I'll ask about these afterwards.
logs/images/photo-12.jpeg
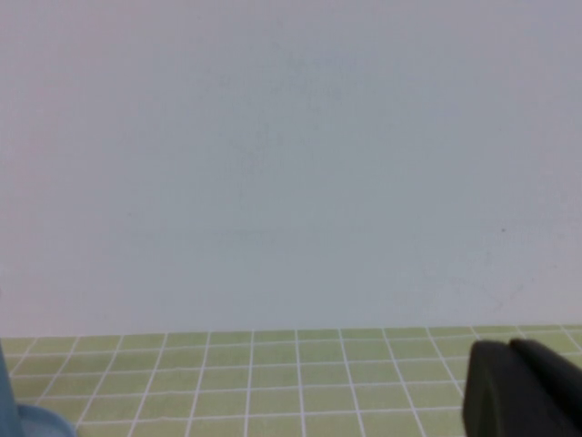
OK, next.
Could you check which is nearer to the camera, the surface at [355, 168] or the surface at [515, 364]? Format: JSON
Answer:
{"value": "surface at [515, 364]"}
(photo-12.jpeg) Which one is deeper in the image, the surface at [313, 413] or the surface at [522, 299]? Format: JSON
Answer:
{"value": "surface at [522, 299]"}
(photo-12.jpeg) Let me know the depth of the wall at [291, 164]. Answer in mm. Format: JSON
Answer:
{"value_mm": 536}
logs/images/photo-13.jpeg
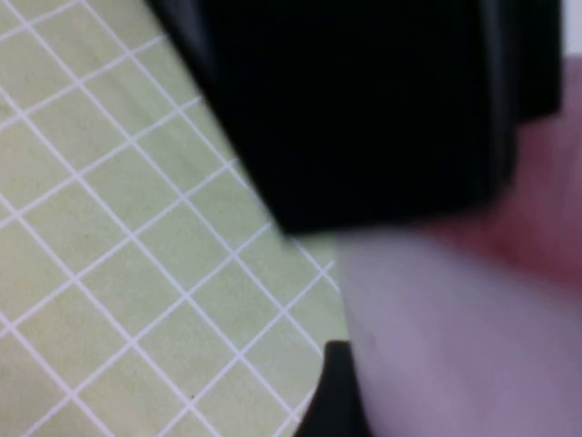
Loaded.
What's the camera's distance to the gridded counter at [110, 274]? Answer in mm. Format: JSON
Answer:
{"value_mm": 320}
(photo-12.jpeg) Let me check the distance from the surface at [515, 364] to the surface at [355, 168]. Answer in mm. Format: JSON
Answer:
{"value_mm": 447}
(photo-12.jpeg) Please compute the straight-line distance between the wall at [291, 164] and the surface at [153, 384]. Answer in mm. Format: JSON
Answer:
{"value_mm": 246}
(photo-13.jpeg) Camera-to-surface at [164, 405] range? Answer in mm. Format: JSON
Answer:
{"value_mm": 310}
